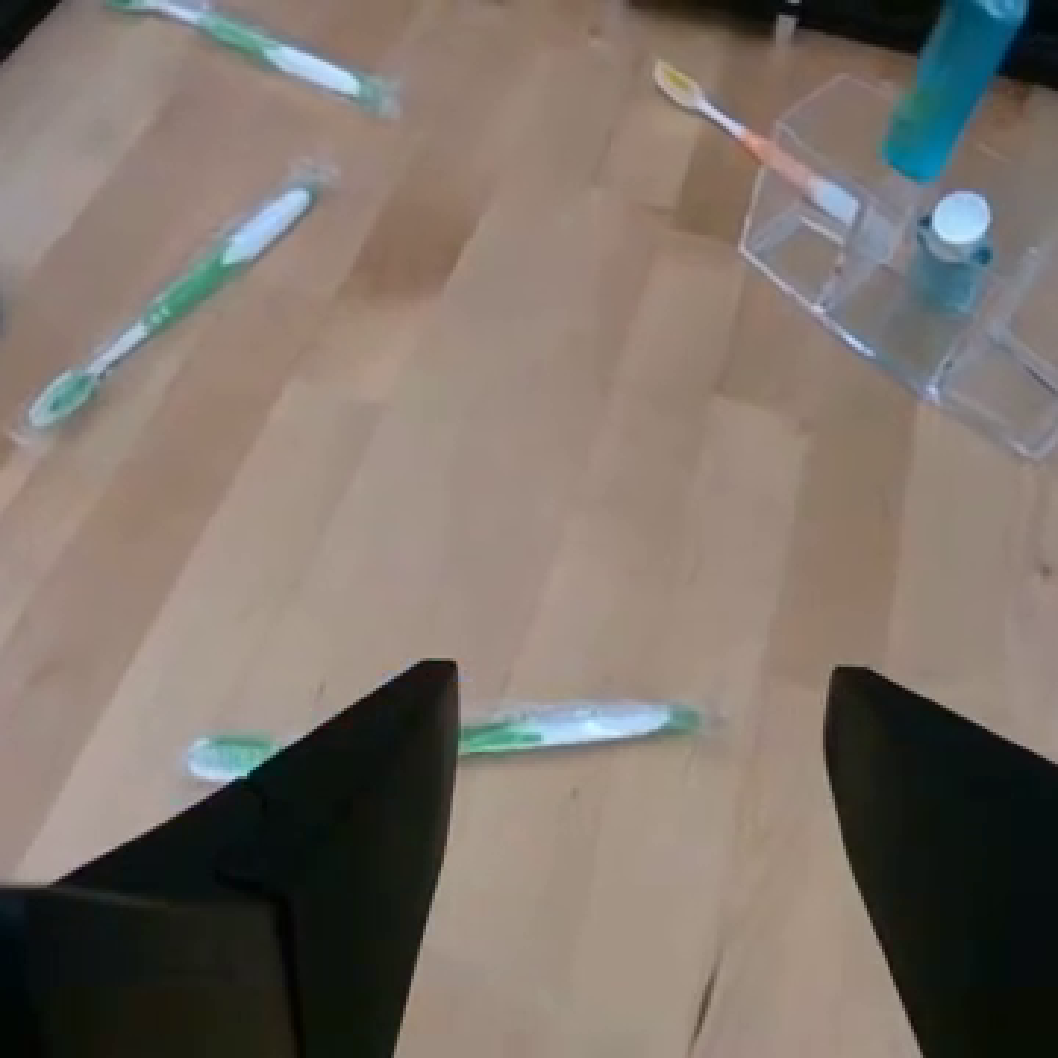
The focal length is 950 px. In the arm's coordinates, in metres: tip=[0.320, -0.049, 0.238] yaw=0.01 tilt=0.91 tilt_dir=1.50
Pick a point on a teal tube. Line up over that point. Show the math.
Teal tube: pixel (953, 83)
Going straight down, the gripper lands at: (507, 983)
Error right in the image ~ 0.146 m
Error up in the image ~ 0.281 m
Image right, in the arm's axes = (cos(yaw), sin(yaw)) = (cos(0.01), sin(0.01)) = (1.000, 0.010)
Image up, in the arm's axes = (-sin(yaw), cos(yaw)) = (-0.010, 1.000)
Move = error right * image right + error up * image up = 0.146 * (1.000, 0.010) + 0.281 * (-0.010, 1.000) = (0.143, 0.282) m
Target = tip + move = (0.320, -0.049) + (0.143, 0.282) = (0.463, 0.233) m
Length of the move = sqrt(0.143**2 + 0.282**2) = 0.316 m
Already lined up (within 0.02 m)? 0.316 >= 0.02, so no
